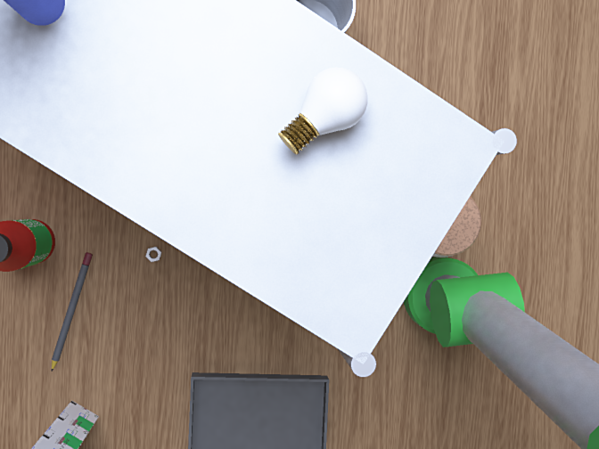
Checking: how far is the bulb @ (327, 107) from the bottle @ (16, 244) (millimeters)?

447 millimetres

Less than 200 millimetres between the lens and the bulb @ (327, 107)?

nope

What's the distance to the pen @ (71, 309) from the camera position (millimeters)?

786 millimetres

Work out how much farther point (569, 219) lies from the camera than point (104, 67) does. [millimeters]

465 millimetres

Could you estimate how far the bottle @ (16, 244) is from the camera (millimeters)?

681 millimetres

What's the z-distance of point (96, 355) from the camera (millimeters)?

798 millimetres

